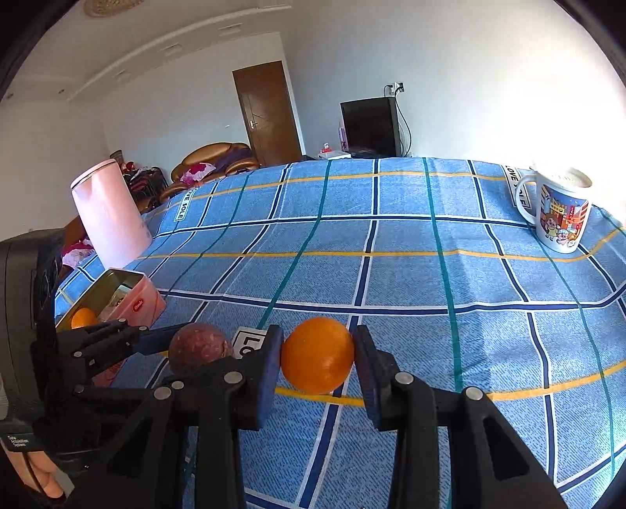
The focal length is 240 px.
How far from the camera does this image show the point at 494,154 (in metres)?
0.81

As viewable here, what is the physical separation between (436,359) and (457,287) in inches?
3.01

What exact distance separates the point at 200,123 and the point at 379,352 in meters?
4.47

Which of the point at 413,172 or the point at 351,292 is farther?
the point at 413,172

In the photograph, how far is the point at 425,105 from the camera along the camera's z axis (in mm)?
1092

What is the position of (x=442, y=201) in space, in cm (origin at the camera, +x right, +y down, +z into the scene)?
(17.4, -9.4, 28.8)

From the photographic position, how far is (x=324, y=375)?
3.98 inches

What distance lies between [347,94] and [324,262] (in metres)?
2.37

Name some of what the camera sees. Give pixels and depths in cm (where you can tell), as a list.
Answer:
- pink kettle [109, 213]
- purple fruit [197, 346]: 13.8 cm
- cartoon-printed mug [557, 211]

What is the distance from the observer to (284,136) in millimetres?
3900

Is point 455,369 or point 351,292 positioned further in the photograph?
point 351,292

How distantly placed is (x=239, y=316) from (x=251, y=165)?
332.0 cm

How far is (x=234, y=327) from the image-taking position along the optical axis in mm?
201

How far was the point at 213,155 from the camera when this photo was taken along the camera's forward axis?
3.13 m

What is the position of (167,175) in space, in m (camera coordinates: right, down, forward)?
(-2.642, -1.674, 3.440)

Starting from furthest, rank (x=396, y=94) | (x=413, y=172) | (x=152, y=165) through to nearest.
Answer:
(x=152, y=165) → (x=396, y=94) → (x=413, y=172)

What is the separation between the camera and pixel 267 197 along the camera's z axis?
0.38m

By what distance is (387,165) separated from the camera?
1.091 feet
